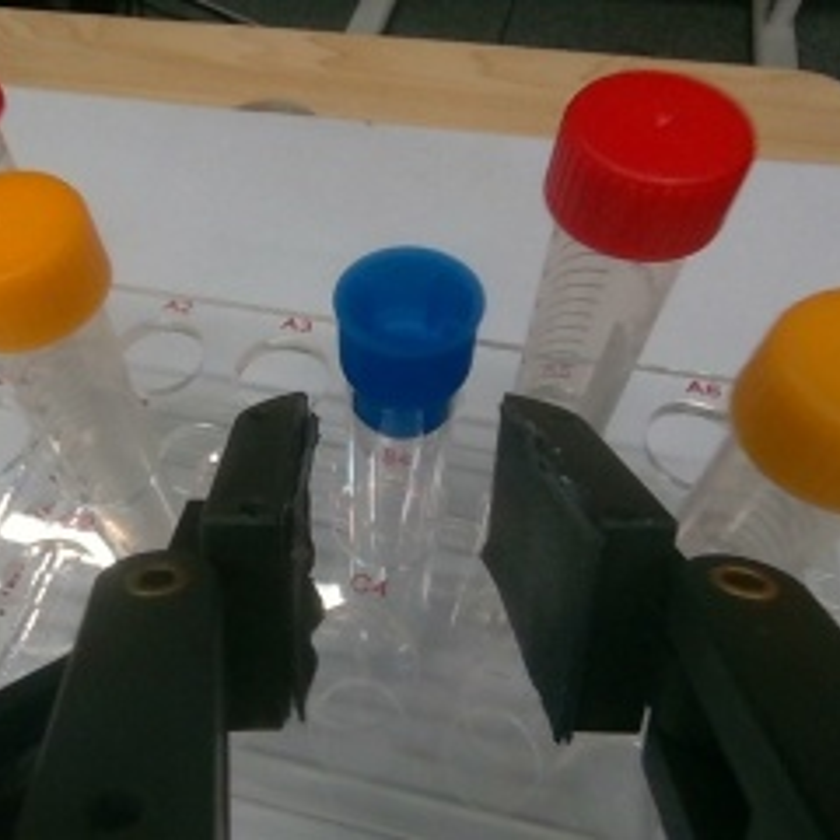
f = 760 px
> Turn the picture a quarter turn clockwise: would the orange-capped tube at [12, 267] be below or above the blue cap at [407, 292]?
(1) below
(2) above
2
> Which sideways nudge to the blue cap at [407, 292] is the risky one with the orange-capped tube nearby, right or left from the camera's view?
(1) right
(2) left
2
